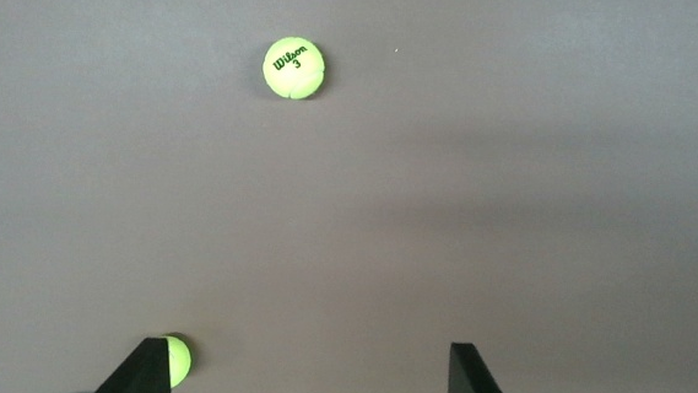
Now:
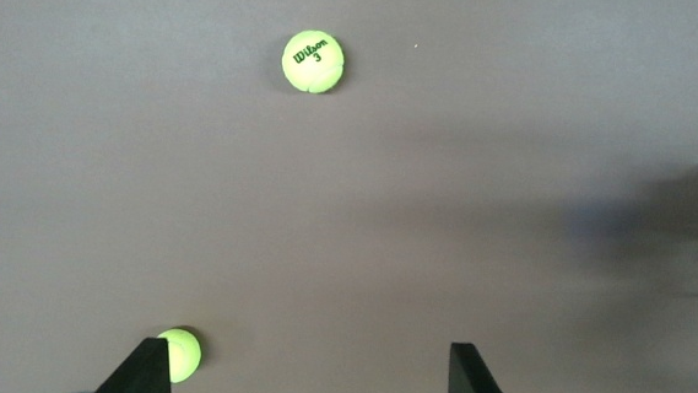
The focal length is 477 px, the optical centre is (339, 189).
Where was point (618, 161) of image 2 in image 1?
[602, 160]
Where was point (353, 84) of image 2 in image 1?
[335, 89]
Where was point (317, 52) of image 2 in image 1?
[296, 58]
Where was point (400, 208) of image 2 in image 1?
[386, 211]
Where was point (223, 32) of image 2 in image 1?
[205, 41]
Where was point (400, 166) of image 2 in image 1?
[384, 169]
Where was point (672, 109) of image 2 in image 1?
[654, 107]
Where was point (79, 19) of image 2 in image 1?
[63, 30]
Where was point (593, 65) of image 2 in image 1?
[573, 65]
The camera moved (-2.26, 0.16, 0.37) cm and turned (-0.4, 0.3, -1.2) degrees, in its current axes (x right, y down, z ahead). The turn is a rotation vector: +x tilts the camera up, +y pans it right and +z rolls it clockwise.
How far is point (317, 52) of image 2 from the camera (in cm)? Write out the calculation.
In image 1: (296, 58)
Lens distortion: small
With the camera's turn undone = (296, 58) rotated by (0.4, -0.3, 1.2) degrees = (296, 53)
Disparity in x = 296 - 317 = -21 px
Pixels from centre = 296 - 339 = -43 px
Depth = (focal length × move right - pixels from centre × move ahead) / disparity = (477 × (-2.26) - (-43) × 0.37) / (-21) = (-1078.02 - (-15.91)) / (-21) = -1062.11 / (-21) = 50.6 cm
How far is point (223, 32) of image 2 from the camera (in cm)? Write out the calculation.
In image 1: (205, 41)
Lens distortion: small
With the camera's turn undone = (205, 41) rotated by (0.4, -0.3, 1.2) degrees = (205, 34)
Disparity in x = 205 - 223 = -18 px
Pixels from centre = 205 - 339 = -134 px
Depth = (focal length × move right - pixels from centre × move ahead) / disparity = (477 × (-2.26) - (-134) × 0.37) / (-18) = (-1078.02 - (-49.58)) / (-18) = -1028.44 / (-18) = 57.1 cm
